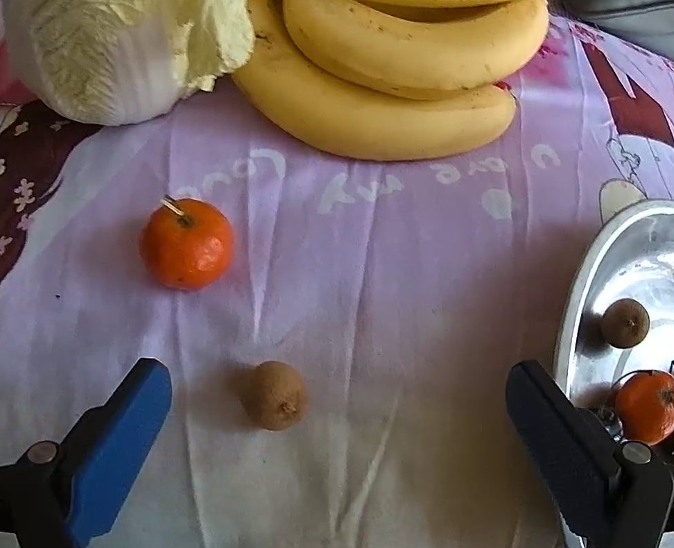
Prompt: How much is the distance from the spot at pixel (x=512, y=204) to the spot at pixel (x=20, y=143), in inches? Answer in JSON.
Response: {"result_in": 10.9}

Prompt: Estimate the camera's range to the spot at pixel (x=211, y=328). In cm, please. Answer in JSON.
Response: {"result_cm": 16.7}

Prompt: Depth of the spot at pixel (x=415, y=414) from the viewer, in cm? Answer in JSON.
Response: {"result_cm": 16.4}

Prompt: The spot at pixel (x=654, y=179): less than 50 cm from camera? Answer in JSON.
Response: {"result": true}

